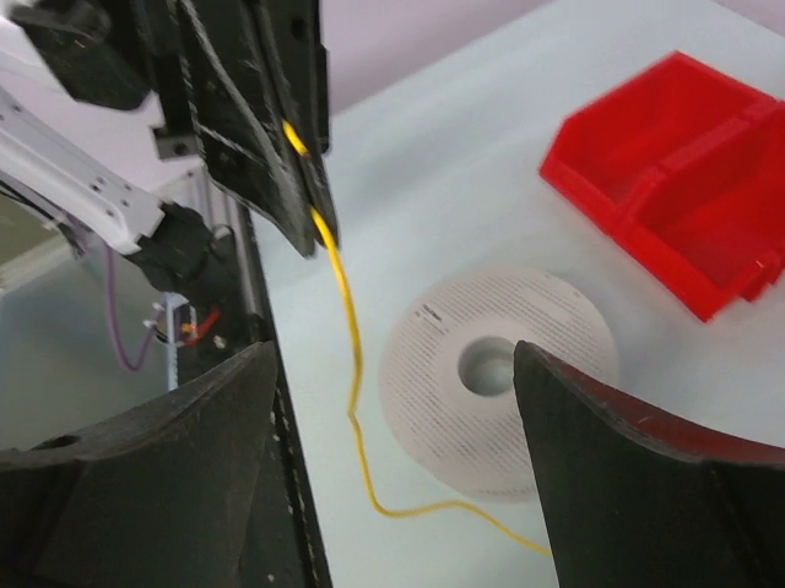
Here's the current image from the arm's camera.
> Please say whether the red tray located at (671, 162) lies to the right of the robot's hand. Yes or no?
yes
> How should I move, left or right, to get my gripper in line with the white spool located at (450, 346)?
right
> By how much should the gripper move forward to bring its tips level with the red tray (centimeters)? A rough figure will do.
29 cm
> How much farther forward along the gripper's axis is the white spool than the fingertips (centimeters)? A rough figure will do.
15 cm
